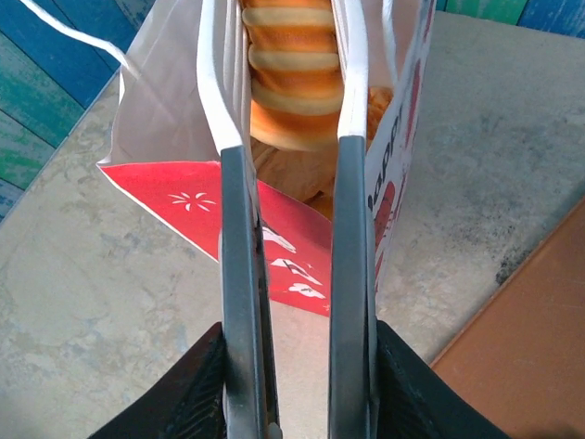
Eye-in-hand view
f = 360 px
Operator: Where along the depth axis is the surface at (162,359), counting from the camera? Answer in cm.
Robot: 38.4 centimetres
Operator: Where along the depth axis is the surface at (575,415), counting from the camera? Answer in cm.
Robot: 29.7 centimetres
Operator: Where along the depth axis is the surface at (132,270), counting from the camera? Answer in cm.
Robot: 42.9 centimetres
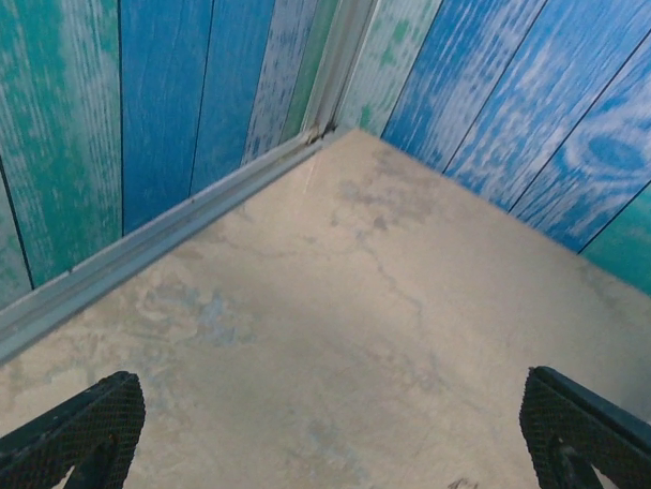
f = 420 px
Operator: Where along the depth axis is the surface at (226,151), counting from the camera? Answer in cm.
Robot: 43.9 centimetres
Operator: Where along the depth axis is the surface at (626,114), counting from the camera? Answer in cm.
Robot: 41.5 centimetres
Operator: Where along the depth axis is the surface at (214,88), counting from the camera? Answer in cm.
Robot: 36.2 centimetres
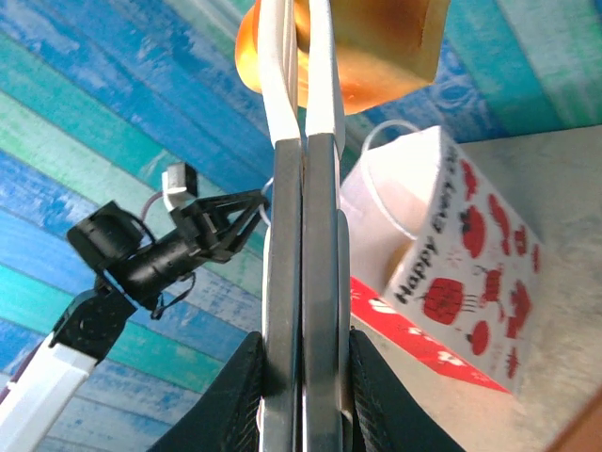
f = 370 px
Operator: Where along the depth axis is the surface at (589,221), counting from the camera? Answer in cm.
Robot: 48.6 centimetres
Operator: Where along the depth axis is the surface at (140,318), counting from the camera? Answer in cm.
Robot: 73.6 centimetres
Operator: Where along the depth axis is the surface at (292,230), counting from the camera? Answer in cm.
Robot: 9.1 centimetres
